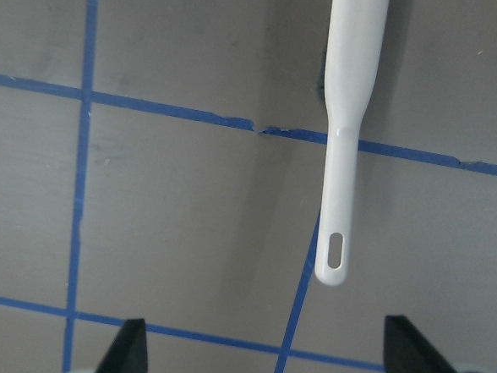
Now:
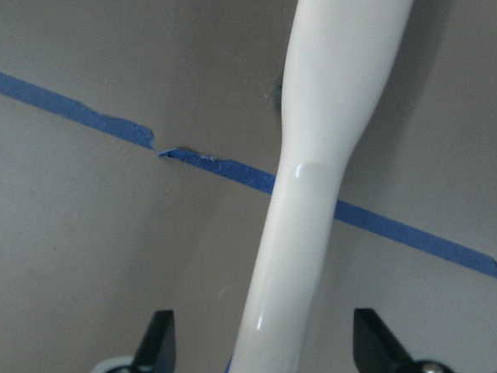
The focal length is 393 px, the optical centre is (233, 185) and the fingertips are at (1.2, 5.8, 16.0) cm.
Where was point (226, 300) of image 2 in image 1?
[305, 206]
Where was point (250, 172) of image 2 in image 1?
[309, 134]
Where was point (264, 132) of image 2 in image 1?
[314, 110]
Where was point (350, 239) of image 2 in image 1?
[370, 161]
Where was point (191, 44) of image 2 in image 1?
[267, 70]
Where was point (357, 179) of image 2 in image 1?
[369, 126]
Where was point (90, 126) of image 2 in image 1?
[219, 124]
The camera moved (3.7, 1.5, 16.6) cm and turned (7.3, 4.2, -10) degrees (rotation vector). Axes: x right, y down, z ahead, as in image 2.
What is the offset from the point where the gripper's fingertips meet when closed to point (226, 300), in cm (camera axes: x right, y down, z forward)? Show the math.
In image 1: (305, 206)
Lens distortion: small
Corrected for the turn = (305, 206) rotated by (-7.3, -4.2, 10) degrees = (267, 266)
Shift in x = 267 - 226 = 41 px
Pixels from centre = 267 - 233 = 34 px
Depth = (focal length * move right - pixels from centre * move ahead) / shift = (393 * 3.7 - 34 * 16.6) / 41 = (1454.1 - 564.4) / 41 = 889.7 / 41 = 21.7 cm
Right of the camera = (x - centre x) * depth / focal length = (226 - 233) * 21.7 / 393 = -0.4 cm
Down from the camera = (y - centre y) * depth / focal length = (300 - 185) * 21.7 / 393 = 6.3 cm
Offset = (right, down, depth) - fingertips = (-0.4, 6.3, 21.7) - (1.2, 5.8, 16.0) = (-1.6, 0.5, 5.7) cm
Would the fingertips close on that exact spot? no
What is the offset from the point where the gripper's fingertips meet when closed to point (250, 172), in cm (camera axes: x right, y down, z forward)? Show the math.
In image 1: (309, 134)
Lens distortion: small
Corrected for the turn = (309, 134) rotated by (-7.3, -4.2, 10) degrees = (282, 196)
Shift in x = 282 - 250 = 32 px
Pixels from centre = 282 - 233 = 49 px
Depth = (focal length * move right - pixels from centre * move ahead) / shift = (393 * 3.7 - 49 * 16.6) / 32 = (1454.1 - 813.4) / 32 = 640.7 / 32 = 20.0 cm
Right of the camera = (x - centre x) * depth / focal length = (250 - 233) * 20.0 / 393 = 0.9 cm
Down from the camera = (y - centre y) * depth / focal length = (172 - 185) * 20.0 / 393 = -0.7 cm
Offset = (right, down, depth) - fingertips = (0.9, -0.7, 20.0) - (1.2, 5.8, 16.0) = (-0.3, -6.5, 4.0) cm
Would the fingertips close on that exact spot? no
